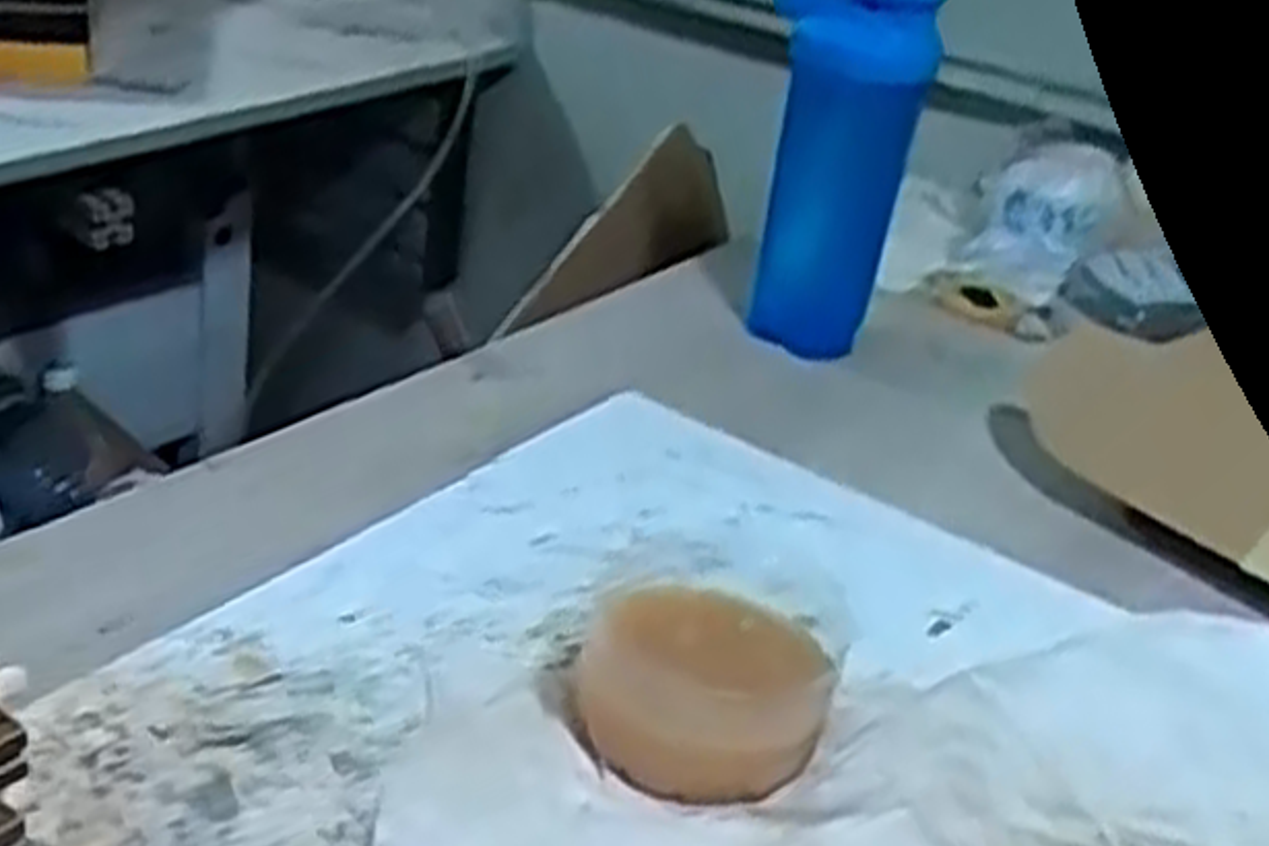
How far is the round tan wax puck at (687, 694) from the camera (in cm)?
64.5
